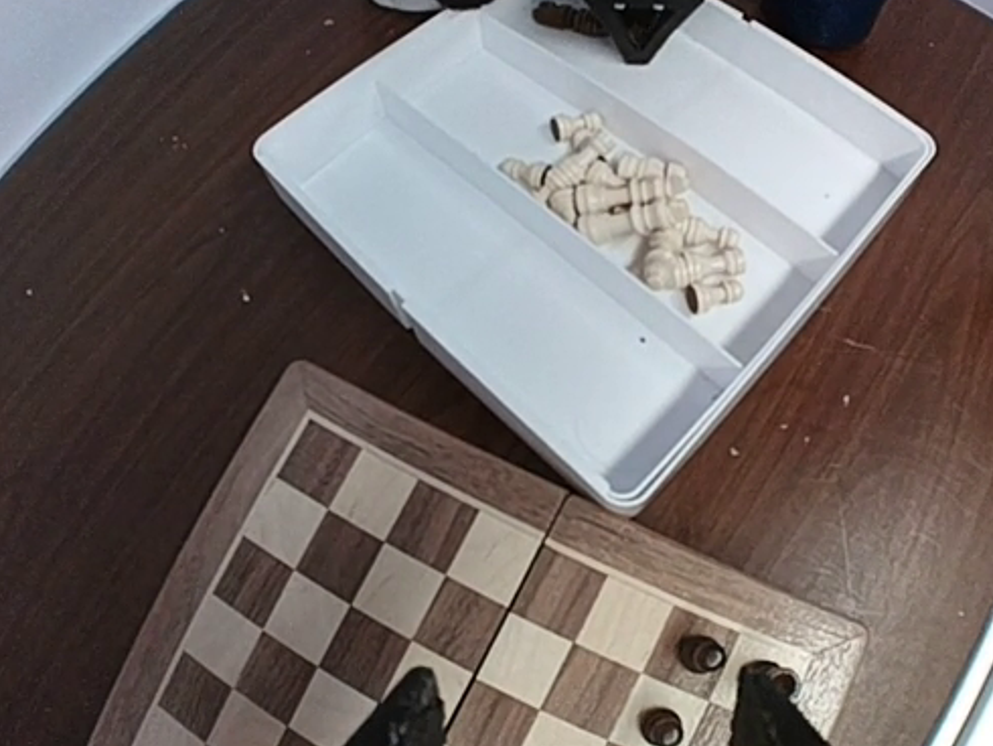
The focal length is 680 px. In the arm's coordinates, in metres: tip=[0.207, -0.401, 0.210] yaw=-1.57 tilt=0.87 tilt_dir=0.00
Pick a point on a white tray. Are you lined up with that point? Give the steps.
White tray: pixel (596, 365)
Going straight down, the gripper lands at: (586, 675)
Gap right in the image ≈ 0.004 m
Gap up in the image ≈ 0.141 m
Image right, in the arm's axes = (cos(yaw), sin(yaw)) = (cos(-1.57), sin(-1.57)) = (0.001, -1.000)
Image up, in the arm's axes = (-sin(yaw), cos(yaw)) = (1.000, 0.001)
Move = gap right × image right + gap up × image up = 0.004 × (0.001, -1.000) + 0.141 × (1.000, 0.001) = (0.141, -0.004) m
New position = tip + move = (0.207, -0.401) + (0.141, -0.004) = (0.348, -0.405) m
Length of the move = √(0.141² + (-0.004)²) = 0.141 m
Lined up (within 0.02 m)? 0.141 ≥ 0.02, so no
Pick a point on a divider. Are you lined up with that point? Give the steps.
Divider: pixel (430, 136)
Going straight down, the gripper lands at: (586, 675)
Gap right in the image ≈ -0.088 m
Gap up in the image ≈ 0.271 m
Image right, in the arm's axes = (cos(yaw), sin(yaw)) = (cos(-1.57), sin(-1.57)) = (0.001, -1.000)
Image up, in the arm's axes = (-sin(yaw), cos(yaw)) = (1.000, 0.001)
Move = gap right × image right + gap up × image up = -0.088 × (0.001, -1.000) + 0.271 × (1.000, 0.001) = (0.271, 0.088) m
New position = tip + move = (0.207, -0.401) + (0.271, 0.088) = (0.478, -0.313) m
Length of the move = √(0.271² + 0.088²) = 0.285 m
Lined up (within 0.02 m)? 0.285 ≥ 0.02, so no
